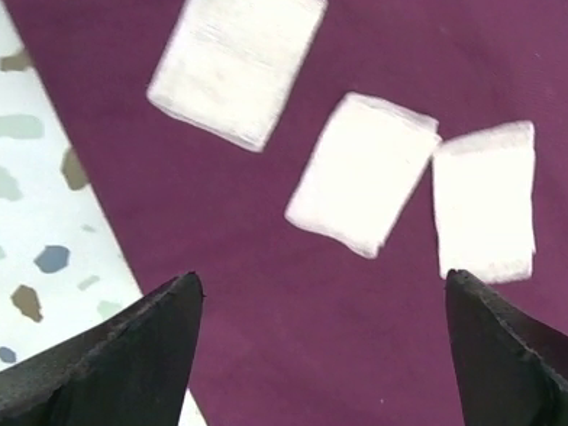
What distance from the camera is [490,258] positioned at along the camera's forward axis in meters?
0.27

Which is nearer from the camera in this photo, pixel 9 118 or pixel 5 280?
pixel 9 118

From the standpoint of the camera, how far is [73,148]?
0.24 metres

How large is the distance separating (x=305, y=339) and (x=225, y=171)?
0.10 meters

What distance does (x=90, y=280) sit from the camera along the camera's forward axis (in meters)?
0.27

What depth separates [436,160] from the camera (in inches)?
9.68

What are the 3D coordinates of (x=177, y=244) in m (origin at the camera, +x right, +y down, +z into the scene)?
(-0.046, 0.013, 0.257)

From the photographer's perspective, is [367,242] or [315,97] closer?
[315,97]

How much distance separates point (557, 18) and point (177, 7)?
0.16 meters

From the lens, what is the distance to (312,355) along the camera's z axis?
0.942 ft

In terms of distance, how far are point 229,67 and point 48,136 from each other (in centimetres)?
7.9

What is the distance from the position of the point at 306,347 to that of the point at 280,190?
85 mm

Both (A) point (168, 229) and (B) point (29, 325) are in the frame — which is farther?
(B) point (29, 325)

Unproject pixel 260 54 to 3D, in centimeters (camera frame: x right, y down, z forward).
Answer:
(-0.9, -6.3, 22.5)

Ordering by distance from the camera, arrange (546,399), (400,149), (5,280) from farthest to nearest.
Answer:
(5,280) → (400,149) → (546,399)

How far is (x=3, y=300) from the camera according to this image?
0.886 feet

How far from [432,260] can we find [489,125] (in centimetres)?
7.0

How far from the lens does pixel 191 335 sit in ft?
0.47

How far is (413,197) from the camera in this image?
10.01 inches

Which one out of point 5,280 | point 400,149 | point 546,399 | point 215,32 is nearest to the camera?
point 546,399

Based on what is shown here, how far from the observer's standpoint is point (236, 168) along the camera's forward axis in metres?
0.24

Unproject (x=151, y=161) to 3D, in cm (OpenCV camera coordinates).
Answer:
(-5.4, -2.1, 24.1)

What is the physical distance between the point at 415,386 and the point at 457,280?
184 millimetres
